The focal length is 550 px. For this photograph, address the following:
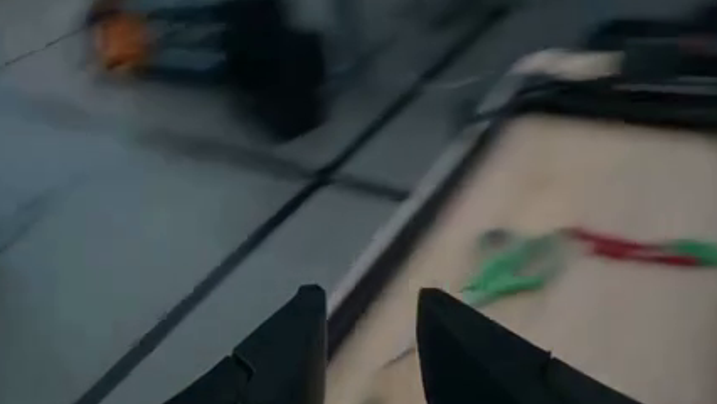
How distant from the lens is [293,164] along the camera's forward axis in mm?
2354

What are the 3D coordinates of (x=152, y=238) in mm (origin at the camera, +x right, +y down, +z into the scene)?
(-804, 141, 2076)

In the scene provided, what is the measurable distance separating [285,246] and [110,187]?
1.04 metres

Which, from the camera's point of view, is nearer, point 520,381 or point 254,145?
point 520,381

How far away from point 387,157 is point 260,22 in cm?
74.6

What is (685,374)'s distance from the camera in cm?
38.5

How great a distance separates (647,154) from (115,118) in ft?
9.75

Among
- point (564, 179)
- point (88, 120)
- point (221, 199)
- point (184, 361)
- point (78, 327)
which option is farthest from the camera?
point (88, 120)

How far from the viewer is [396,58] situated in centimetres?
307.2

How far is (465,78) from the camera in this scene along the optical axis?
2.73 m

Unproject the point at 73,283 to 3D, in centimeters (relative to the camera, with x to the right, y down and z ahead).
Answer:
(-104.7, 29.8, 192.9)

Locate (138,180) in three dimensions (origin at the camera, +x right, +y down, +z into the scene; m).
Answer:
(-1.003, -0.096, 2.437)

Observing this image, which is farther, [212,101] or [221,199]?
[212,101]

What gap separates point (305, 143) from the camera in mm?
2475

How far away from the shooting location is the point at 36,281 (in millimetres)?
1969

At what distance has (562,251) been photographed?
1.636 feet

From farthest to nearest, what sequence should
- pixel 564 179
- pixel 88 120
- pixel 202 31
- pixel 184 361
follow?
pixel 88 120 → pixel 202 31 → pixel 184 361 → pixel 564 179

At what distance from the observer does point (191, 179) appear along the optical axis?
93.74 inches

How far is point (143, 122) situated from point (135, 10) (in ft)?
2.17

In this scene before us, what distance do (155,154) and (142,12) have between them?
960 millimetres

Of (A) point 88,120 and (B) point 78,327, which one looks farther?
(A) point 88,120

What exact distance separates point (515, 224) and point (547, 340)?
5.62 inches

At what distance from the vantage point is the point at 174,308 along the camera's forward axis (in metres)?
1.74
